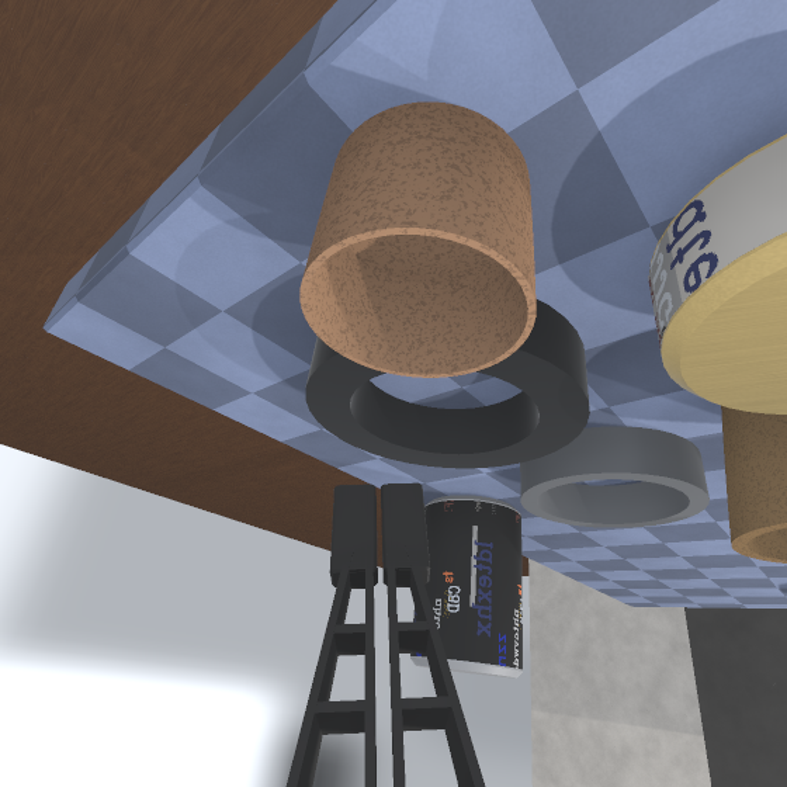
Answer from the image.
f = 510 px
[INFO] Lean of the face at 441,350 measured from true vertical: 1°
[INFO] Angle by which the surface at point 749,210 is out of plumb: 0°
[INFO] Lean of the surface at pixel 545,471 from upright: 0°
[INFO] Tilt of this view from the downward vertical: 61°
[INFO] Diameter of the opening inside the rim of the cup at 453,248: 2 in
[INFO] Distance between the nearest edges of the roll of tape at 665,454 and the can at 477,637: 2 in
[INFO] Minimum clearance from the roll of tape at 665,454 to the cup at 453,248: 5 in
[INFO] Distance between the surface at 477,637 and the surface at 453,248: 10 in
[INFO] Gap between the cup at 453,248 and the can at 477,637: 9 in
